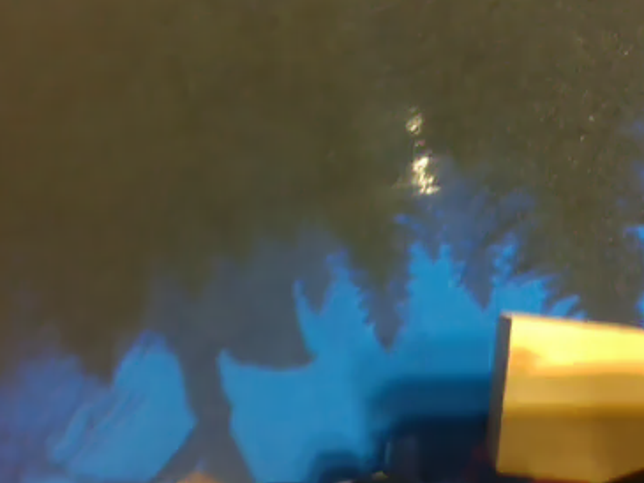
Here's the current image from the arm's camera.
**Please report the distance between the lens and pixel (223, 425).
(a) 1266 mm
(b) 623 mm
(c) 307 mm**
c

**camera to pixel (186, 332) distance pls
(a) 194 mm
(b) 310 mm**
b

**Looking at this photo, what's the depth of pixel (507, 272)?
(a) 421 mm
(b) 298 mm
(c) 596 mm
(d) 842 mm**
b

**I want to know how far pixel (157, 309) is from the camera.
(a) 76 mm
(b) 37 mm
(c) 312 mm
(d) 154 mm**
c

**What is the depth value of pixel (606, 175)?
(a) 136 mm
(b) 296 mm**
b

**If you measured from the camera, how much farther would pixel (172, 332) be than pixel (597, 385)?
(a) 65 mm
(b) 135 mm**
a

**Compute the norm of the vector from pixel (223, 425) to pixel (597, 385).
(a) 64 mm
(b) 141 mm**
b

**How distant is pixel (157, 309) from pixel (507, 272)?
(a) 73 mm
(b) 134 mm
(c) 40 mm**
b

